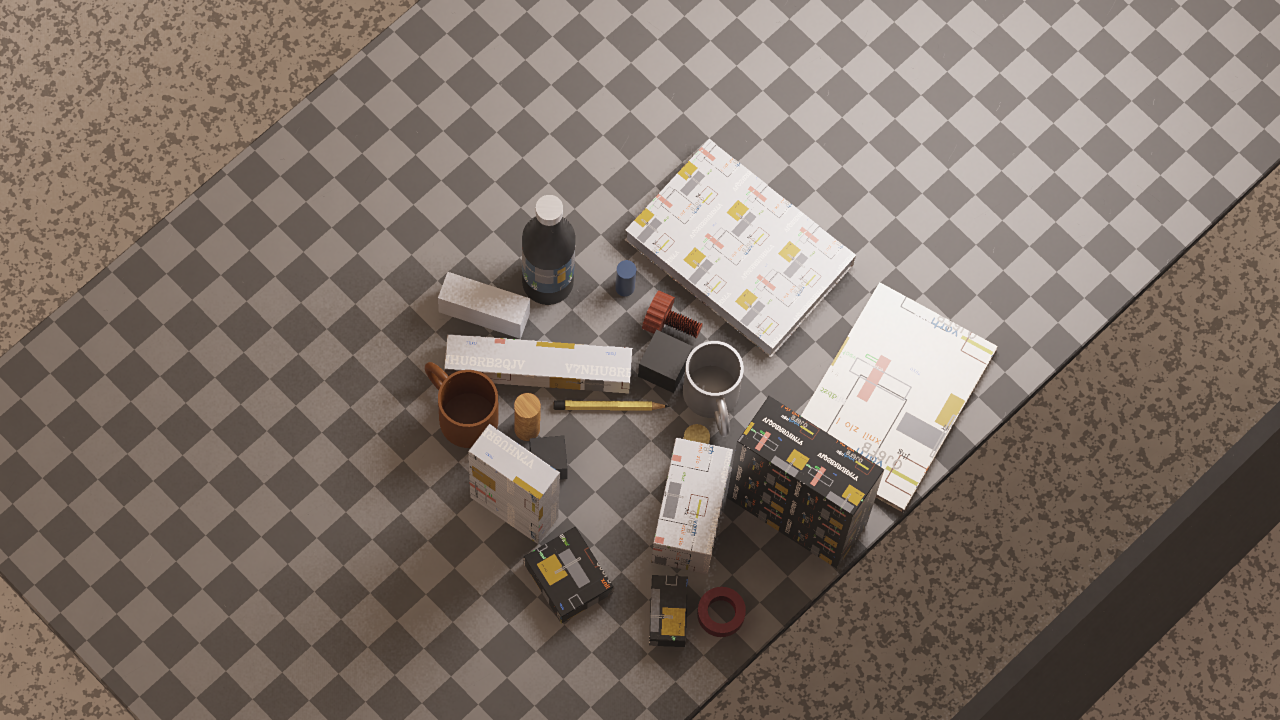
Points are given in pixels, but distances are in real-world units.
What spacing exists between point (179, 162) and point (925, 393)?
4.261 feet

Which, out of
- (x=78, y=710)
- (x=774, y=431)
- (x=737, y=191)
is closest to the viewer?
(x=774, y=431)

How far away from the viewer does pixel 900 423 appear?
4083 mm

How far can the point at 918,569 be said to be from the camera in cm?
475.7

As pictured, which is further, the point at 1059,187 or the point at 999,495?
the point at 999,495

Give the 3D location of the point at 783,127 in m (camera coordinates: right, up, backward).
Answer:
(0.169, 0.274, -4.213)

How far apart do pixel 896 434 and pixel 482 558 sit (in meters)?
0.49

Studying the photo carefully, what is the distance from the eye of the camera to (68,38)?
4.97 metres

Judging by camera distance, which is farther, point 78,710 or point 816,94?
point 78,710

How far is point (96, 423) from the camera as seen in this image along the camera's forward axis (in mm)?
4067

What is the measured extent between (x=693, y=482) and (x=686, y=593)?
125 millimetres

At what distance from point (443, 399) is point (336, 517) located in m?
0.18

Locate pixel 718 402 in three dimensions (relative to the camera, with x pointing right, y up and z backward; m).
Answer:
(0.088, -0.048, -4.025)

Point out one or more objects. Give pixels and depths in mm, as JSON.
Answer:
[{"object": "book", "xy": [899, 388], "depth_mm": 4097}, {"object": "cylinder", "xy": [527, 416], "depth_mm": 3998}]

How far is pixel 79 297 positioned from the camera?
13.505 ft

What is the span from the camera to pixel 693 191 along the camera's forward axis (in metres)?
4.15

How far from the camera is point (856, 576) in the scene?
4.75m

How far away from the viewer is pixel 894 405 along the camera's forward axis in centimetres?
409.0
